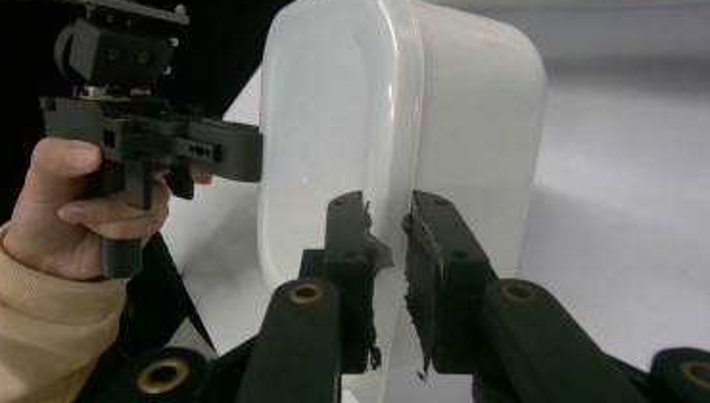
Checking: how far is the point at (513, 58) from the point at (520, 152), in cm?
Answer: They're about 3.2 cm apart.
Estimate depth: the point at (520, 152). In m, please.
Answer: Close to 0.142 m.
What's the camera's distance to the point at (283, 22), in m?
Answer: Somewhere near 0.177 m.
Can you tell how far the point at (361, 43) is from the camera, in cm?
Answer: Maybe 11.7 cm.
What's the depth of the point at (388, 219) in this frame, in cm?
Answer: Roughly 11.0 cm from the viewpoint.
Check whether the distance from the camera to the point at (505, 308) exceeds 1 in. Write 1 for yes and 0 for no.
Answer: 1
